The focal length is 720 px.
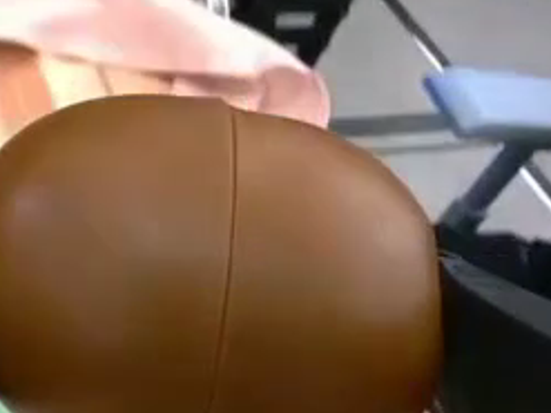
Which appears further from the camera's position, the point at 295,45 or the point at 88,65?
the point at 295,45

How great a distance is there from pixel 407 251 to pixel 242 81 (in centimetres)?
39.9

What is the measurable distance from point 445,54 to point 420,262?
246.7 centimetres

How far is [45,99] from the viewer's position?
442mm

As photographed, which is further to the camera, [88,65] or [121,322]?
[88,65]

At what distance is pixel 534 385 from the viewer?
86mm

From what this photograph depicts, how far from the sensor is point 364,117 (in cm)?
217.2

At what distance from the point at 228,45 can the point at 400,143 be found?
172.0 centimetres

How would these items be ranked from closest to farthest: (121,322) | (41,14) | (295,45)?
1. (121,322)
2. (41,14)
3. (295,45)

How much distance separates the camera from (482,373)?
9.6 cm

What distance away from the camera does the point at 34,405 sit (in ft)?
0.287

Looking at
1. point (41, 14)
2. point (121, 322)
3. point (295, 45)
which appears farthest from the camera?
point (295, 45)

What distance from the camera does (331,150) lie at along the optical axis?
99 millimetres

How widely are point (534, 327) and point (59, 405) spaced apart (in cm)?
5.5

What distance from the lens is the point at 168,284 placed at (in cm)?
8.2

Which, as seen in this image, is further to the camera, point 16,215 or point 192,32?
point 192,32

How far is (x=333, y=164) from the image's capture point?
0.317ft

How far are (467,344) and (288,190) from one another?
0.100ft

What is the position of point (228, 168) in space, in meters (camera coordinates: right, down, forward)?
(-0.006, -0.005, 0.089)

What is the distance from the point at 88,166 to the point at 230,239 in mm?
20

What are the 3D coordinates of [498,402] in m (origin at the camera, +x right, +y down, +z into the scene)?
(0.025, 0.023, 0.093)

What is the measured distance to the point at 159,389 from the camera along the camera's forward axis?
8.4 cm

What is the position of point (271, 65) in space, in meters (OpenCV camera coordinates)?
(-0.004, -0.092, 0.475)
